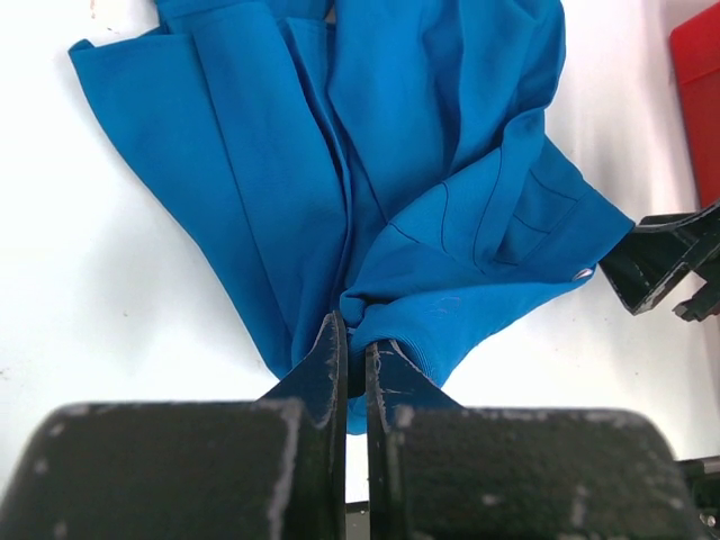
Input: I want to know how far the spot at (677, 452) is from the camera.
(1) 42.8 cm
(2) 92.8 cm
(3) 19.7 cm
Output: 1
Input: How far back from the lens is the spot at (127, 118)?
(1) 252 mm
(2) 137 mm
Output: 1
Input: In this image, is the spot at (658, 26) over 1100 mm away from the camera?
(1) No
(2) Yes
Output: 1
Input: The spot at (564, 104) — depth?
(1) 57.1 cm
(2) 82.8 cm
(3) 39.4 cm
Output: 3
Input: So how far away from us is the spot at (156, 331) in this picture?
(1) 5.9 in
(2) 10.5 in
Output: 2
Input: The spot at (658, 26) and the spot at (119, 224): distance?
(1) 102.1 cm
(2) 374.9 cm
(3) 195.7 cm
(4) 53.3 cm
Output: 4
